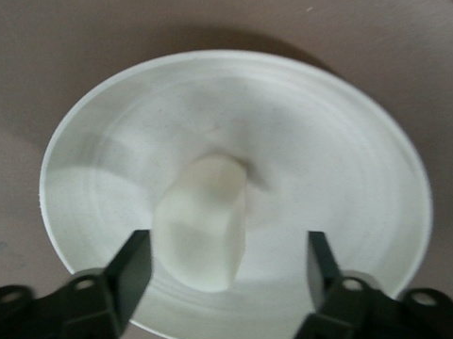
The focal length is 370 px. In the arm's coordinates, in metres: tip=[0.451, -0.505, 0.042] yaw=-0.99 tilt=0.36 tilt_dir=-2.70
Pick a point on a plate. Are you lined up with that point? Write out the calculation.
Plate: at (335, 169)
Spot straight below the gripper: (228, 260)
Gap right in the picture ≈ 0.052 m
Gap up in the picture ≈ 0.022 m
Picture right, in the arm's axes = (cos(yaw), sin(yaw)) = (cos(-0.99), sin(-0.99)) = (0.549, -0.836)
Picture up, in the arm's axes = (-sin(yaw), cos(yaw)) = (0.836, 0.549)
Move = gap right × picture right + gap up × picture up = 0.052 × (0.549, -0.836) + 0.022 × (0.836, 0.549) = (0.047, -0.031) m
New position = tip + move = (0.451, -0.505) + (0.047, -0.031) = (0.498, -0.536) m
Distance to move = √(0.047² + (-0.031)²) = 0.056 m
Lined up (within 0.02 m)? 0.056 ≥ 0.02, so no
